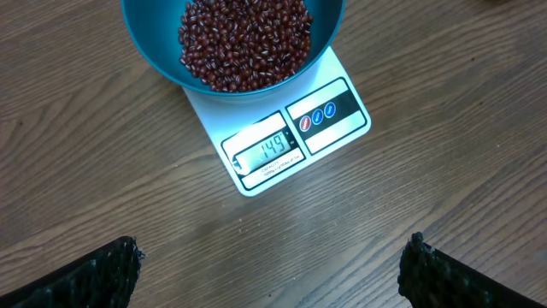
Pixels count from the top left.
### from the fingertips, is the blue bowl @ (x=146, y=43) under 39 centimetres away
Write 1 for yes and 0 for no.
1

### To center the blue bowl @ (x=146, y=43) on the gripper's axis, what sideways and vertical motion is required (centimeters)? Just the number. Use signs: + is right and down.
-9.7, -5.6

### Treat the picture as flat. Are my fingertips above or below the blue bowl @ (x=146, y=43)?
below

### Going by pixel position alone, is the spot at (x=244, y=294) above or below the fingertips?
below

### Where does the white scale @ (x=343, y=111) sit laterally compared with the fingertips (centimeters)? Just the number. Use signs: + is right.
7.0

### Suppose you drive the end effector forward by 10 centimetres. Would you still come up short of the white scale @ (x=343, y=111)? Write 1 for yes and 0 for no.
1

